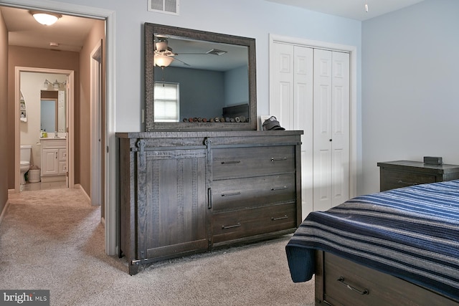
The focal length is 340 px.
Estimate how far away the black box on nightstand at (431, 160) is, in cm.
348.2
